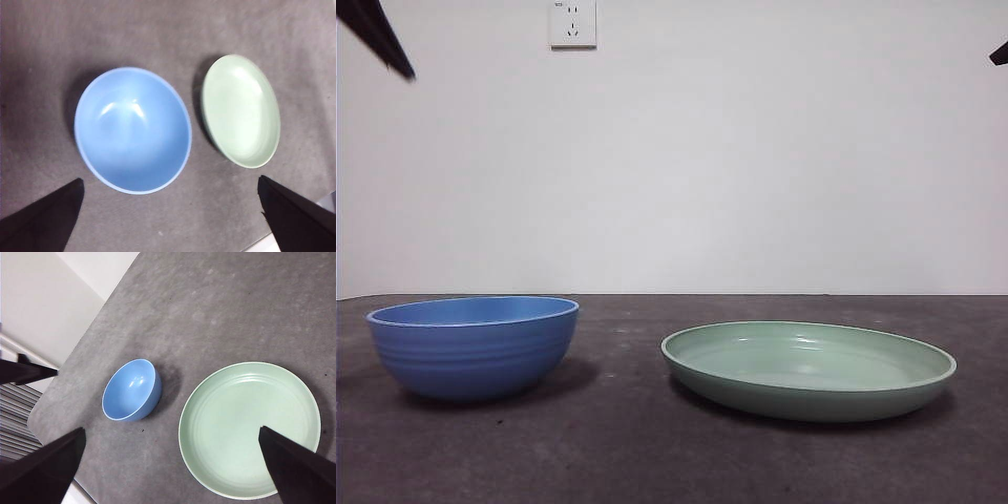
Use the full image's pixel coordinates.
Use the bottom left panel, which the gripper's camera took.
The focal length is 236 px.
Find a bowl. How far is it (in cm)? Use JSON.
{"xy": [131, 389], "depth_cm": 52.7}
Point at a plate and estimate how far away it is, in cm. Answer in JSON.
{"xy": [250, 427], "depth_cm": 34.8}
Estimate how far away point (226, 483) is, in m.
0.326
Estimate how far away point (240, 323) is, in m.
0.462
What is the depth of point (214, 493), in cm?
33.5
